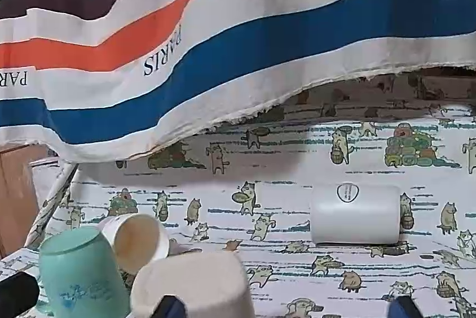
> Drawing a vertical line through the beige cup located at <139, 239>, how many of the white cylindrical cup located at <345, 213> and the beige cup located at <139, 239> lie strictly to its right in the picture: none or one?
One.
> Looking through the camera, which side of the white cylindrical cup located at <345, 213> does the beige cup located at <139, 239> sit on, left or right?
Left.
